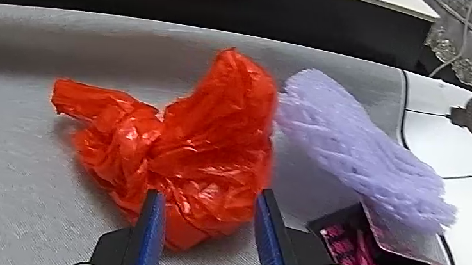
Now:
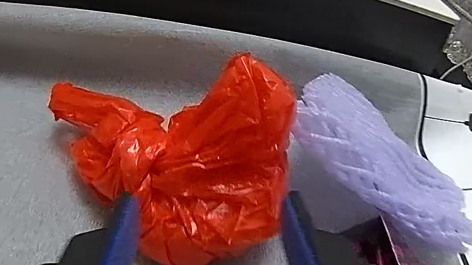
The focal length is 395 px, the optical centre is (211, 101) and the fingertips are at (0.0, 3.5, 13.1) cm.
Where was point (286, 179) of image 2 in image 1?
[271, 163]
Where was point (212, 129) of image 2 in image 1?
[201, 117]
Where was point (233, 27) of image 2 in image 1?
[223, 27]
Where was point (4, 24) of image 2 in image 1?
[3, 24]
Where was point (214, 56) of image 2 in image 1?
[206, 54]
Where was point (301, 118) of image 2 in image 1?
[283, 107]
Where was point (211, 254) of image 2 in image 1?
[203, 232]
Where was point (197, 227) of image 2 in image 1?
[190, 206]
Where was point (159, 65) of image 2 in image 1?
[155, 63]
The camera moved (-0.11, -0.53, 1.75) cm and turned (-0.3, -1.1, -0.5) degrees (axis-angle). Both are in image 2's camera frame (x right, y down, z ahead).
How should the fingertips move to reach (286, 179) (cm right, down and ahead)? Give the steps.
Same point in image 1: (271, 163)
Lens distortion: too large to triangulate
Estimated depth ≈ 17.1 cm
Right of the camera = (x − centre x) × depth / focal length = (286 − 211) × 17.1 / 395 = 3.2 cm
Down from the camera = (y − centre y) × depth / focal length = (179 − 101) × 17.1 / 395 = 3.4 cm
From the fingertips = (right, down, depth) − fingertips = (3.2, 3.4, 17.1) − (0.0, 3.5, 13.1) = (3.2, -0.1, 4.0) cm
Is that point where the fingertips would close? no
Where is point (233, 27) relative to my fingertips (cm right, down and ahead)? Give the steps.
Same point in image 1: (223, 27)
Lens distortion: small
Corrected for the turn = (223, 27) rotated by (0.3, 1.1, 0.5) degrees = (231, 25)
Shift in x = 231 − 233 = -2 px, too small to triangulate
Estimated depth ≈ 28.5 cm
Right of the camera ≈ 1.6 cm
Down from the camera ≈ -5.5 cm
From the fingertips = (right, down, depth) − fingertips = (1.6, -5.5, 28.5) − (0.0, 3.5, 13.1) = (1.6, -9.0, 15.4) cm
Is that point where the fingertips would close? no
